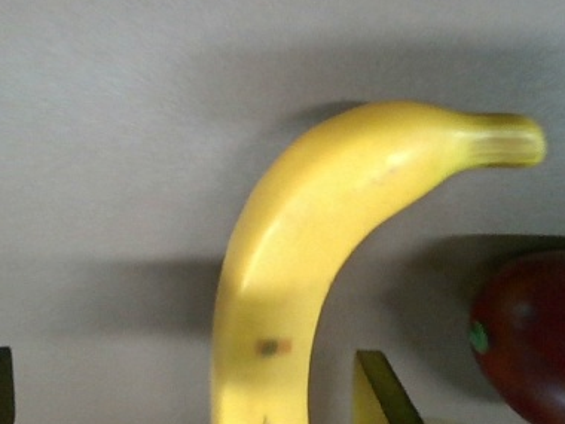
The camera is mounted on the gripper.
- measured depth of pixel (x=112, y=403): 0.23 m
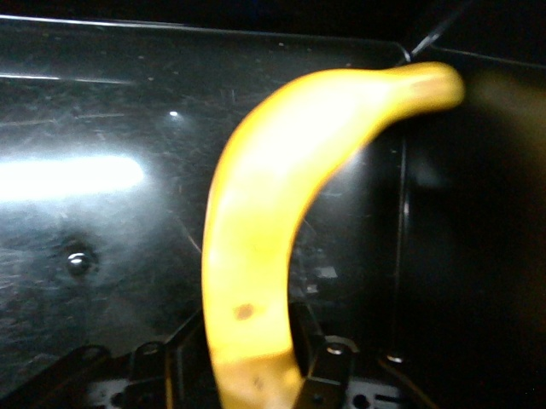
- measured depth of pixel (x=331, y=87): 0.12 m
